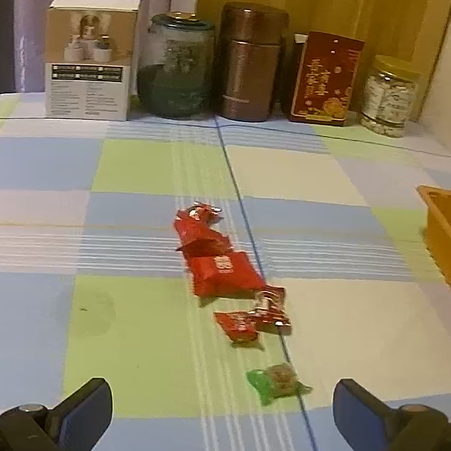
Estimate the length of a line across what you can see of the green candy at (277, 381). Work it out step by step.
Physical size ≈ 3.4 cm
Endpoints: (253, 388), (298, 377)
Size in the image = √((298 - 253)² + (388 - 377)²) = 46 px
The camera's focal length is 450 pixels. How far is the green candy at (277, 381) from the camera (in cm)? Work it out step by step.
Depth = focal length × physical size / size in the image = 450 × 3.4 / 46 = 33.3 cm
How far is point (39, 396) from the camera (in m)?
0.296
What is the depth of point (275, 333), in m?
0.380
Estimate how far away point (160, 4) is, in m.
1.320
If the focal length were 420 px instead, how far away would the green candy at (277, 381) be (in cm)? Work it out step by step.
Depth = focal length × physical size / size in the image = 420 × 3.4 / 46 = 31.0 cm
